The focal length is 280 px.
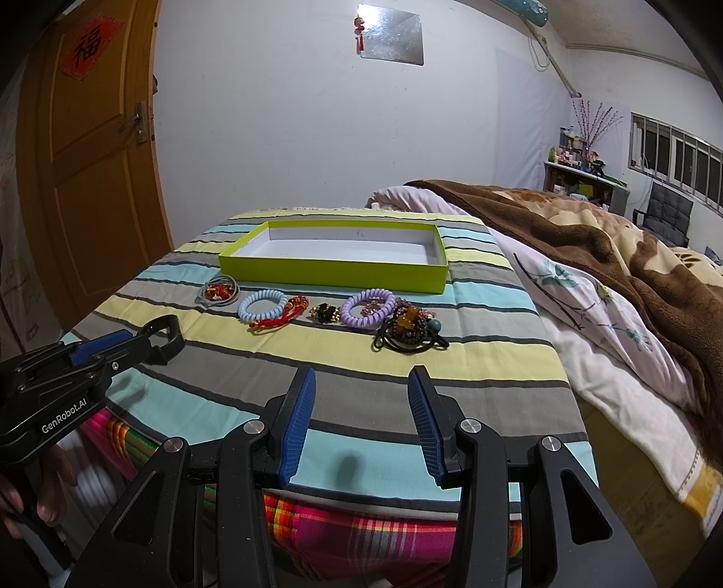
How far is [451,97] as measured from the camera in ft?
4.317

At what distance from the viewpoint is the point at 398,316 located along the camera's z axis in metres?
0.236

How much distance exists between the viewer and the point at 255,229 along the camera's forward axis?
40.9 centimetres

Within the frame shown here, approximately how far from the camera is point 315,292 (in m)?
0.306

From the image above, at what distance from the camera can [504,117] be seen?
1.486 m

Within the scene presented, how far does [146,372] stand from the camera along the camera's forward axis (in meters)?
0.192

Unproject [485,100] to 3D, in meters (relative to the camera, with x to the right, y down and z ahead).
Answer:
(0.863, -1.391, 1.380)

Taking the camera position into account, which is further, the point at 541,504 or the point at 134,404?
the point at 134,404

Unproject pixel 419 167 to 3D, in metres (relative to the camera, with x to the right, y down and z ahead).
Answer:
(0.362, -0.827, 1.518)

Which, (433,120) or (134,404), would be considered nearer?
(134,404)

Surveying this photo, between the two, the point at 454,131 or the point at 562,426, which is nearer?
the point at 562,426

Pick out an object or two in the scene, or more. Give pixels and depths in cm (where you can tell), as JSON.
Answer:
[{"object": "empty lime-green tray", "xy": [335, 271], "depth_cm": 30.2}, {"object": "brown blanket", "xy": [610, 244]}, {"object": "wooden door", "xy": [91, 158]}]

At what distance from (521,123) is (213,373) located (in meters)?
2.411

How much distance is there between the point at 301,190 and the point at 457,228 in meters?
1.132

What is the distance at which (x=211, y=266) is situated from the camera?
37.3cm

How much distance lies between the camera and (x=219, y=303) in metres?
0.287

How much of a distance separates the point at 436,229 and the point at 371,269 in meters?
0.152

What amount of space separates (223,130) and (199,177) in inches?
10.68
